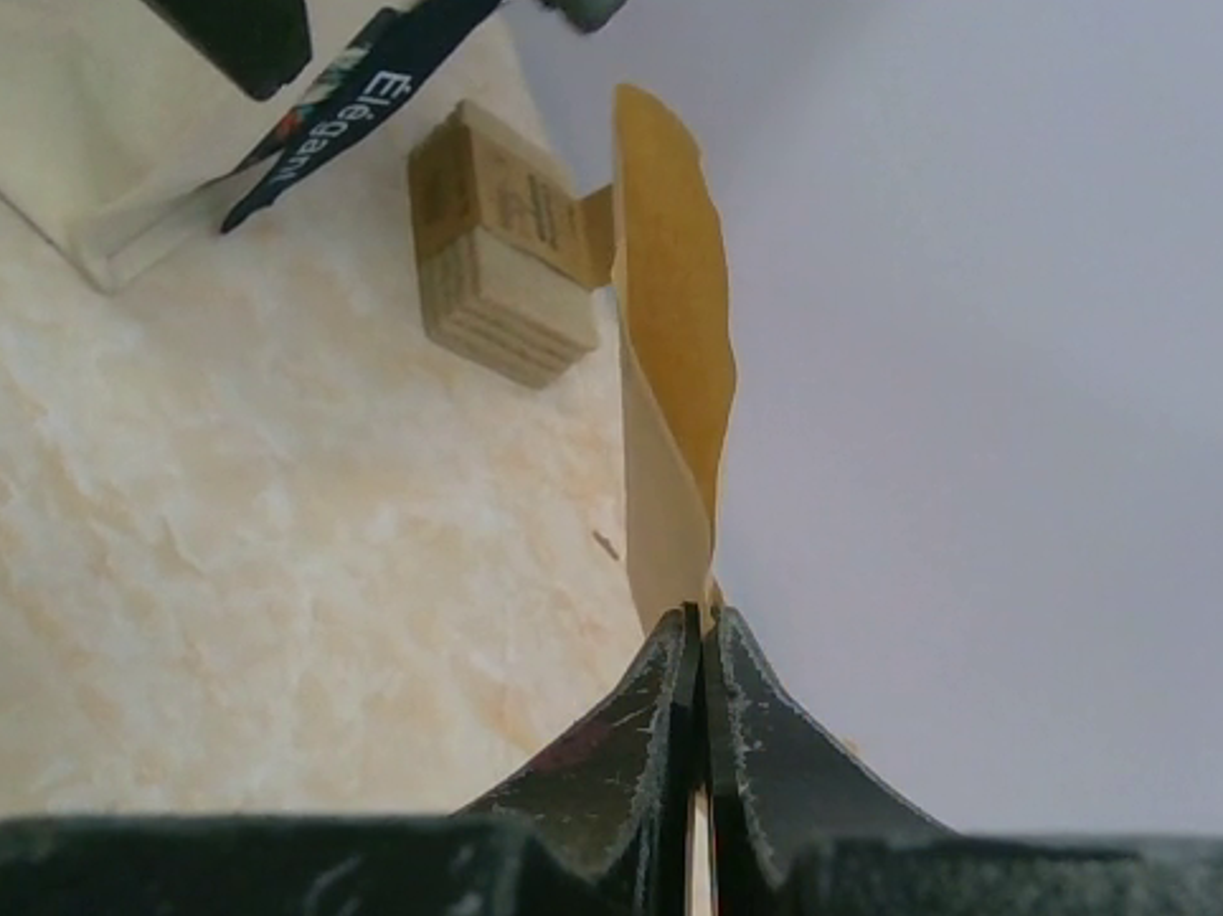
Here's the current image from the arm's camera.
Query: Is the cardboard box more than 5 centimeters wide, edge to edge? Return a boolean.
Result: True
Query: Depth-wise, the paper near x=668, y=275 or the cardboard box: which comes first?
Result: Going with the paper.
